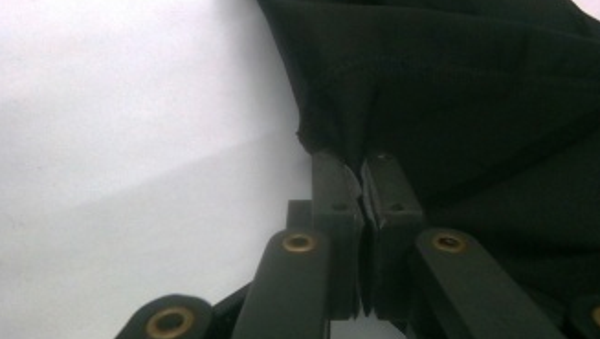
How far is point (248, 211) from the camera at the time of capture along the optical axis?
0.124 m

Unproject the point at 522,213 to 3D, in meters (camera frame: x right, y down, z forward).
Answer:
(0.068, 0.014, 0.120)

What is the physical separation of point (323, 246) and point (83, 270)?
0.243ft

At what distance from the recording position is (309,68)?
0.370 ft

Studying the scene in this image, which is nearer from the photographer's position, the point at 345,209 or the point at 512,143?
the point at 345,209

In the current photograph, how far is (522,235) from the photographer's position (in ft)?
0.379

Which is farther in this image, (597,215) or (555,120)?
(555,120)

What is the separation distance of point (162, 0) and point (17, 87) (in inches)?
2.29

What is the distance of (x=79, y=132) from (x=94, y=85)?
0.059 feet

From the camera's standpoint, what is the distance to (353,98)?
11.2cm

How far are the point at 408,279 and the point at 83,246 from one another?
0.087 meters

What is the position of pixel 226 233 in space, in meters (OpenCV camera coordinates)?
(-0.022, 0.019, 0.120)

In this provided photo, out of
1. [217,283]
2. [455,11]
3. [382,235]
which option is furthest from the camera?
[455,11]

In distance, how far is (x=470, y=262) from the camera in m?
0.065

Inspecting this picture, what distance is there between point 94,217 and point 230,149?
44 mm

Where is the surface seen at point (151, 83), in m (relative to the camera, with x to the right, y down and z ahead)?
(-0.050, -0.029, 0.135)

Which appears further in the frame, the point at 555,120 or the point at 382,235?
the point at 555,120

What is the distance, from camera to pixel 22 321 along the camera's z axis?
4.00 inches

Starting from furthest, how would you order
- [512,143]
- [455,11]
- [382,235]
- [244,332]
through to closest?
[455,11]
[512,143]
[382,235]
[244,332]

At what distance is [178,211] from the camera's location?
0.120 metres

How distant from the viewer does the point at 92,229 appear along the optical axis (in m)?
0.113

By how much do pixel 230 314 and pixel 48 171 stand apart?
83mm

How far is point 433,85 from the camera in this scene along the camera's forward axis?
5.25 inches
